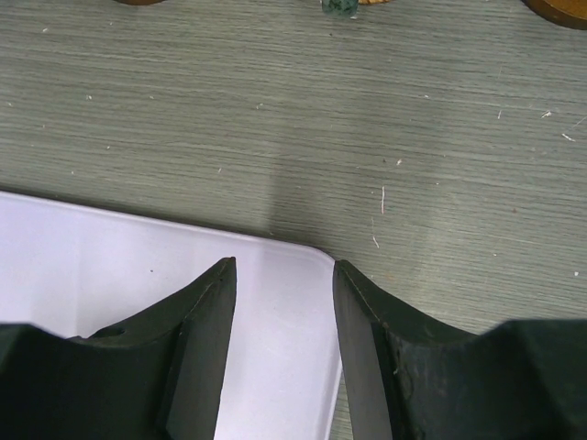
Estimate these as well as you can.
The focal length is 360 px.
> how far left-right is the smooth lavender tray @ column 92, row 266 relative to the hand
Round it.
14 centimetres left.
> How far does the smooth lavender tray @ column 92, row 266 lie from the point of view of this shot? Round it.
Looks like 25 centimetres.
